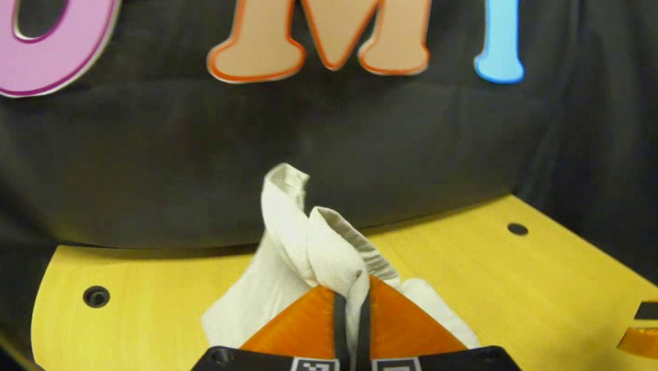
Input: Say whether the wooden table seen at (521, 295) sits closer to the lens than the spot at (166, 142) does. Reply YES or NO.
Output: NO
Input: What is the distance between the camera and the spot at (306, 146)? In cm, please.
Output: approximately 37.1 cm
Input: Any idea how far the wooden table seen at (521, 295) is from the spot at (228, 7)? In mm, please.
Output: approximately 590 mm
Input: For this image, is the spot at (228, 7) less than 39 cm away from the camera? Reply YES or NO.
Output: YES
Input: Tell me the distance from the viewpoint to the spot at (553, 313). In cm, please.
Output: approximately 31.9 cm
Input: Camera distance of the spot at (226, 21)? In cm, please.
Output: approximately 23.8 cm
